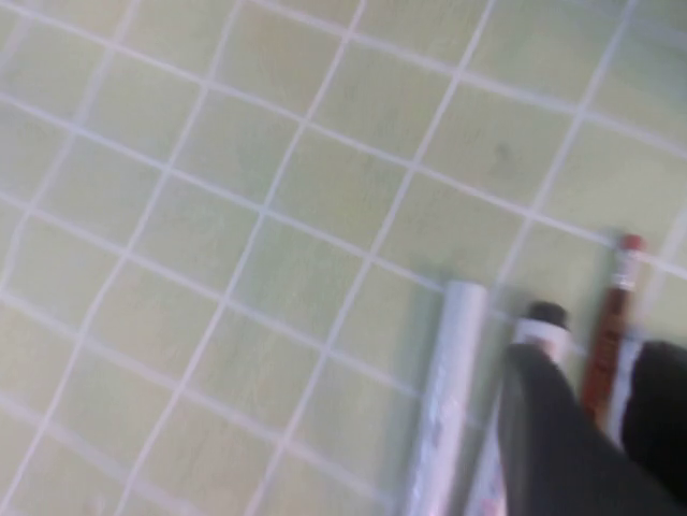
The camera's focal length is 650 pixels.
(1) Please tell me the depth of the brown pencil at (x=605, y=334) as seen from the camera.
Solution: ~23.6 centimetres.
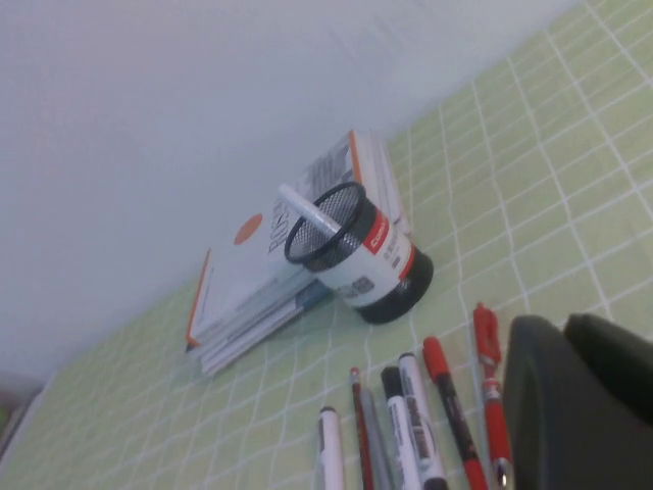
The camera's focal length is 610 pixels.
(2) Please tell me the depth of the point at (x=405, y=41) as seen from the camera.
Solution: ~73.2 centimetres.
